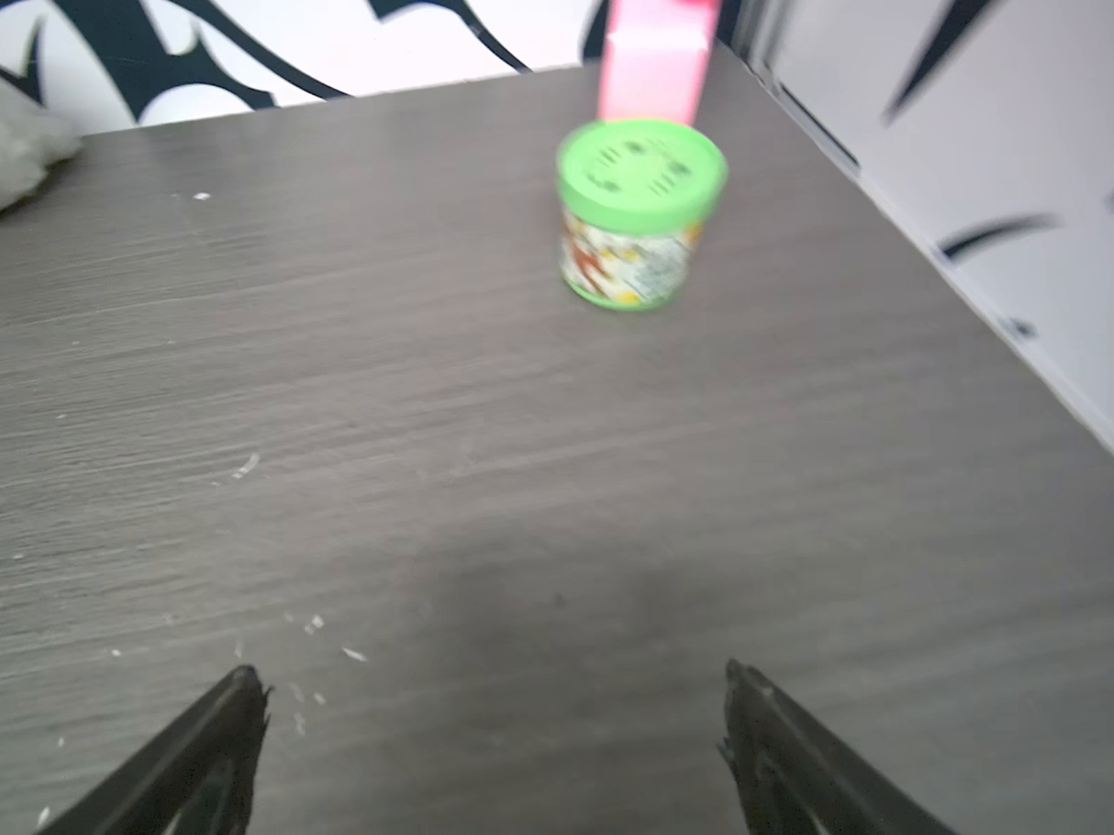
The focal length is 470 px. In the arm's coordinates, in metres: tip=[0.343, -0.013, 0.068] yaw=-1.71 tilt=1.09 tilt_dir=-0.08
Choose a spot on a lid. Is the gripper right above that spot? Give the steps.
Lid: pixel (641, 172)
Spot straight below the gripper: (530, 717)
Error right in the image ≈ 0.054 m
Error up in the image ≈ 0.183 m
Image right, in the arm's axes = (cos(yaw), sin(yaw)) = (cos(-1.71), sin(-1.71)) = (-0.139, -0.990)
Image up, in the arm's axes = (-sin(yaw), cos(yaw)) = (0.990, -0.139)
Move = error right × image right + error up × image up = 0.054 × (-0.139, -0.990) + 0.183 × (0.990, -0.139) = (0.174, -0.079) m
Target = tip + move = (0.343, -0.013) + (0.174, -0.079) = (0.517, -0.092) m
Length of the move = √(0.174² + (-0.079)²) = 0.191 m
Lined up (within 0.02 m)? 0.191 ≥ 0.02, so no
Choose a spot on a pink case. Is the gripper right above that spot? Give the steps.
Pink case: pixel (660, 33)
Spot straight below the gripper: (530, 717)
Error right in the image ≈ 0.068 m
Error up in the image ≈ 0.237 m
Image right, in the arm's axes = (cos(yaw), sin(yaw)) = (cos(-1.71), sin(-1.71)) = (-0.139, -0.990)
Image up, in the arm's axes = (-sin(yaw), cos(yaw)) = (0.990, -0.139)
Move = error right × image right + error up × image up = 0.068 × (-0.139, -0.990) + 0.237 × (0.990, -0.139) = (0.225, -0.100) m
Target = tip + move = (0.343, -0.013) + (0.225, -0.100) = (0.568, -0.113) m
Length of the move = √(0.225² + (-0.100)²) = 0.246 m
Lined up (within 0.02 m)? 0.246 ≥ 0.02, so no
